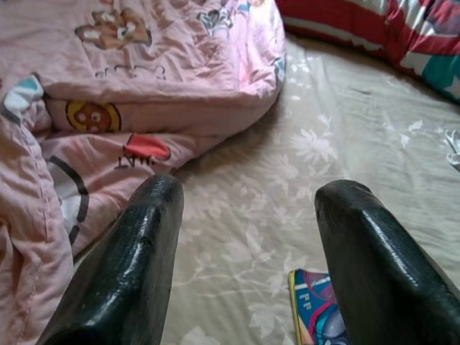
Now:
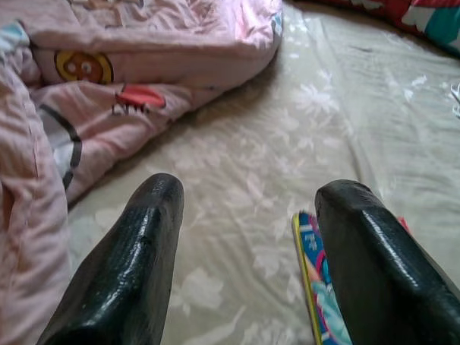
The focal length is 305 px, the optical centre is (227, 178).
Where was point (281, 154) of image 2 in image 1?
[280, 204]
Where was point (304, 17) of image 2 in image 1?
[306, 55]
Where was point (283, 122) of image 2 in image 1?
[283, 170]
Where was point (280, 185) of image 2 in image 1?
[278, 238]
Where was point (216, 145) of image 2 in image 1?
[217, 194]
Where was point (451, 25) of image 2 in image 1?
[446, 72]
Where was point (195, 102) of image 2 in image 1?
[199, 150]
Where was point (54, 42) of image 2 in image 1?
[66, 93]
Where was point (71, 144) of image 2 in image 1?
[79, 197]
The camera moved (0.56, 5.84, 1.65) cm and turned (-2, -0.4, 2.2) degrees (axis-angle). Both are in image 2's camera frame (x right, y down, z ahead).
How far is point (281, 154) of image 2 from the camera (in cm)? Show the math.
Same point in image 1: (280, 204)
Lens distortion: small
With the camera's turn undone = (280, 204) rotated by (2, 0.4, -2.2) degrees = (283, 191)
Disparity in y = 191 - 154 = 37 px
Pixels from centre = 191 - 178 = 13 px
Depth = (focal length * move down - pixels from centre * move ahead) / disparity = (305 * 5.84 - 13 * 1.65) / 37 = (1781.2 - 21.45) / 37 = 1759.75 / 37 = 47.6 cm
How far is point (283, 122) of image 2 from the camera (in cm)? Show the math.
Same point in image 1: (283, 170)
Lens distortion: small
With the camera's turn undone = (283, 170) rotated by (2, 0.4, -2.2) degrees = (285, 157)
Disparity in y = 157 - 122 = 35 px
Pixels from centre = 157 - 178 = -21 px
Depth = (focal length * move down - pixels from centre * move ahead) / disparity = (305 * 5.84 - (-21) * 1.65) / 35 = (1781.2 - (-34.65)) / 35 = 1815.85 / 35 = 51.9 cm
